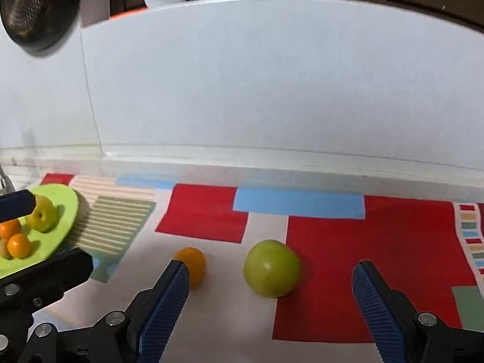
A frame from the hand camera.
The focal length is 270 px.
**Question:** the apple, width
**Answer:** 0.049 meters

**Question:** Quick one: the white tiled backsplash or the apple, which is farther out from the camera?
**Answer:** The white tiled backsplash

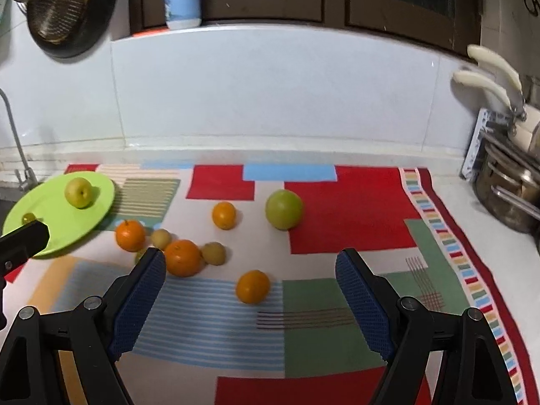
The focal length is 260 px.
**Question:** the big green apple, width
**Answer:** 0.050 meters

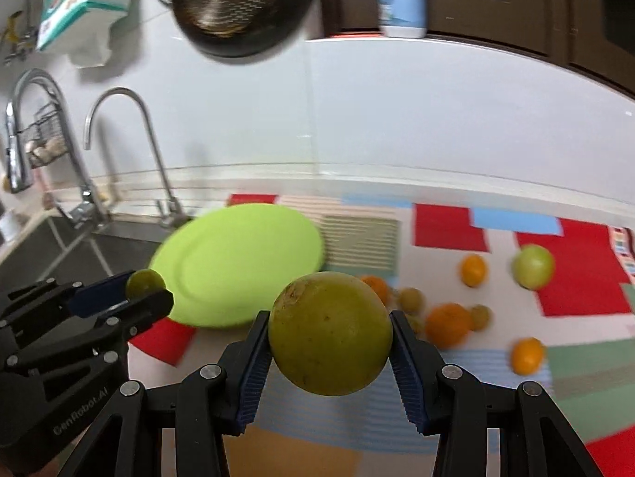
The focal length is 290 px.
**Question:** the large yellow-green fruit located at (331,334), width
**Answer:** 0.044 meters

